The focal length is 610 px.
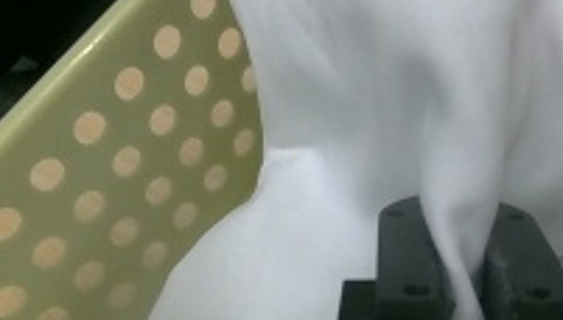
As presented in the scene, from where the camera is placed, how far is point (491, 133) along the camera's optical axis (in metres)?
0.089

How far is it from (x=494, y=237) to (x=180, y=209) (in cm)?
12.5

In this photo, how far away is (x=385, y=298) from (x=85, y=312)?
13.1cm

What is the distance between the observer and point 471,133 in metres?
0.090

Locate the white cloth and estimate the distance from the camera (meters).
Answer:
(561,57), 0.092 meters

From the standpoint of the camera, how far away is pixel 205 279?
156 mm

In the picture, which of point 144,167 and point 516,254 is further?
point 144,167

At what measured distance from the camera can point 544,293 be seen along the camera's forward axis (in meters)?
0.073

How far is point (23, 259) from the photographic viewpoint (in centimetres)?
16.4

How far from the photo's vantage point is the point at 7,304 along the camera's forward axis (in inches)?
6.47

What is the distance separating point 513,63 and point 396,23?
0.020 meters

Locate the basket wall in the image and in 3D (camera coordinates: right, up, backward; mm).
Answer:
(15, 242), at (-64, -21, -161)

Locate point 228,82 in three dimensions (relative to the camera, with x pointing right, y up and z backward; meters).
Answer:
(-0.015, 0.023, -0.194)

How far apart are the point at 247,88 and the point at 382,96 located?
97 millimetres

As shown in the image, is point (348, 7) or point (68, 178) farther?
point (68, 178)

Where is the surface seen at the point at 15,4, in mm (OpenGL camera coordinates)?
(-490, 289, -1287)

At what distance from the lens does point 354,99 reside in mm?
120

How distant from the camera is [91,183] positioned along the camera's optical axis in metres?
0.171
